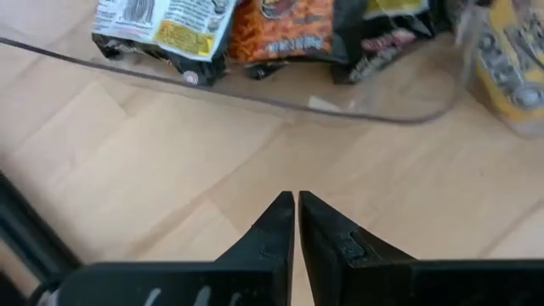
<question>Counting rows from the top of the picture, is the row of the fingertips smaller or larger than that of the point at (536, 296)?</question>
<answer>Smaller.</answer>
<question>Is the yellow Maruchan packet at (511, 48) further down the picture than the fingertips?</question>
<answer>No.</answer>
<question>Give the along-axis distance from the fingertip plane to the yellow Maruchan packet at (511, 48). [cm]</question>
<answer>About 11.3 cm.</answer>
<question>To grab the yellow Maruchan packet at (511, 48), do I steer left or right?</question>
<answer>Right.</answer>
